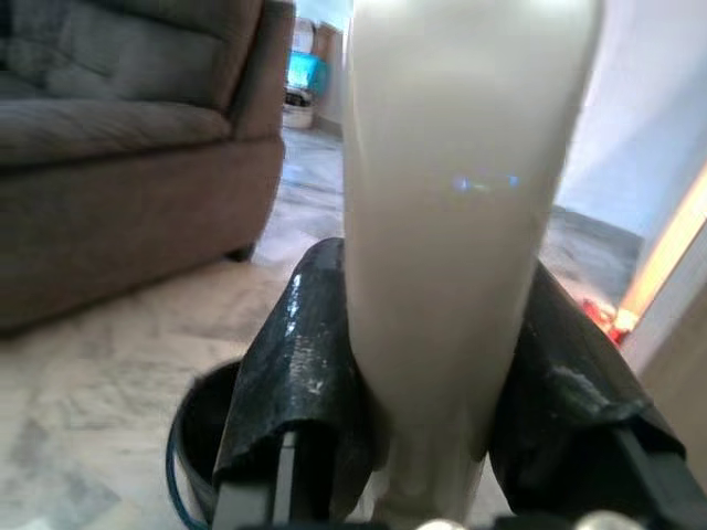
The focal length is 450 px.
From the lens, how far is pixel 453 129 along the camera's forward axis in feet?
0.260

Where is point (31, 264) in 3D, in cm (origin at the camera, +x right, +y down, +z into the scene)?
(-67.4, 1.1, 94.0)

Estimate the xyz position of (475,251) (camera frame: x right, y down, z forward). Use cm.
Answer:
(2.4, -0.2, 8.7)

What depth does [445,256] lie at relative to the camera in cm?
8.7

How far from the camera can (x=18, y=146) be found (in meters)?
0.836

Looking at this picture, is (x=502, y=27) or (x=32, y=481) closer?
(x=502, y=27)

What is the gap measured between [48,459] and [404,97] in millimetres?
1074

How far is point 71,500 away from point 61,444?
0.405 ft

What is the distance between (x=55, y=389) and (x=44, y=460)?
178 millimetres

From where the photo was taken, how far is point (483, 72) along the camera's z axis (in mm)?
74

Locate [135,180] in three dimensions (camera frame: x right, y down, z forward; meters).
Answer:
(-0.502, -0.182, 1.034)

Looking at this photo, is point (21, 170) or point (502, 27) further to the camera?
point (21, 170)

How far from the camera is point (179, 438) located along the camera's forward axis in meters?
0.663

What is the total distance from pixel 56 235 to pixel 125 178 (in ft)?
0.608

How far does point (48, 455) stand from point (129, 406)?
16.4 centimetres

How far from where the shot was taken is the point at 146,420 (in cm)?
97.6

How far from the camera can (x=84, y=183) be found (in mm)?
944

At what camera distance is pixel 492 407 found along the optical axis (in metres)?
0.070

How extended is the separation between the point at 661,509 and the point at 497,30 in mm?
94

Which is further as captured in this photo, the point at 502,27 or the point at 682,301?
the point at 682,301

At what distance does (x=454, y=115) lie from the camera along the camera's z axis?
0.078m
